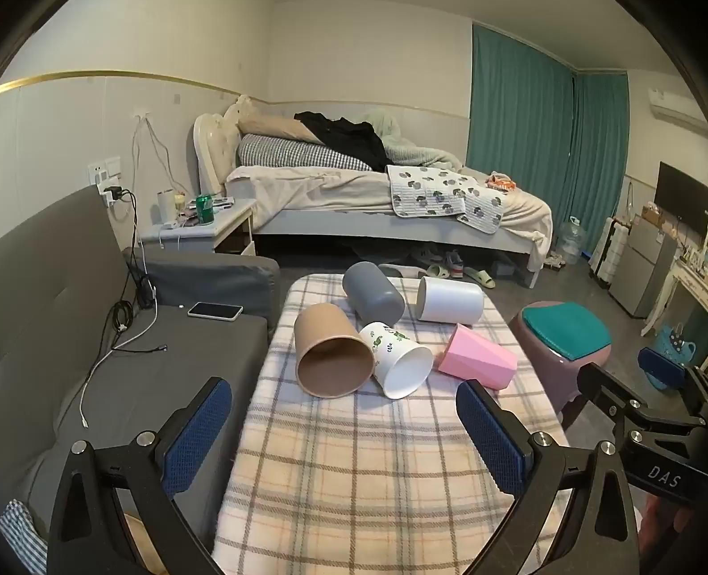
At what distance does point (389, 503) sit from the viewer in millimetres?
195

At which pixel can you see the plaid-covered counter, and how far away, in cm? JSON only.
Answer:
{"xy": [353, 465], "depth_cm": 23.0}

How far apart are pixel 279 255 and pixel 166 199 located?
35.06 inches

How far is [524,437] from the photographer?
0.200 ft

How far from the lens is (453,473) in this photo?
221mm

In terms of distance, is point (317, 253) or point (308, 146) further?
point (317, 253)

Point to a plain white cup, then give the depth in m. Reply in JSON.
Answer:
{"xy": [451, 299], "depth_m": 0.408}

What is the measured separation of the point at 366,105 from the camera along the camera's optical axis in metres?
2.339

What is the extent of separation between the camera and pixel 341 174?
1.364 m

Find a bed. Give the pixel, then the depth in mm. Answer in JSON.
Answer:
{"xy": [353, 193], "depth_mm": 1385}

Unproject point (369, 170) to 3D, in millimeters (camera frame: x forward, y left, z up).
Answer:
(1447, -92, 657)

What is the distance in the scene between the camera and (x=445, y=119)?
240.8cm

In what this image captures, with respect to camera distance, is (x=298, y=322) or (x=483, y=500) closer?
(x=483, y=500)

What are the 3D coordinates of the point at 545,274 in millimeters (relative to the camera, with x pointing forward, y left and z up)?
(1902, -1614, 132)

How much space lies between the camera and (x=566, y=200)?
271.8 centimetres

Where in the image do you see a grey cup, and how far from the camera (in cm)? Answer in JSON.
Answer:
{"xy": [372, 294], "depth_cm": 39.9}

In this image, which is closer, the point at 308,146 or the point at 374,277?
the point at 374,277

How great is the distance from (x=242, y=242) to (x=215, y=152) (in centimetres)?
55.2

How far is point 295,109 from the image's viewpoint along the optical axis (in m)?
2.332

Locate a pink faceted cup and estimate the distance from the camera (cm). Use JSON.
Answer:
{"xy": [478, 357], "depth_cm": 30.5}

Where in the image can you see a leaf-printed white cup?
(398, 359)

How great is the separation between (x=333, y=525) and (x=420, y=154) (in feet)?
6.214

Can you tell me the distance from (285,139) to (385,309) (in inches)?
59.61
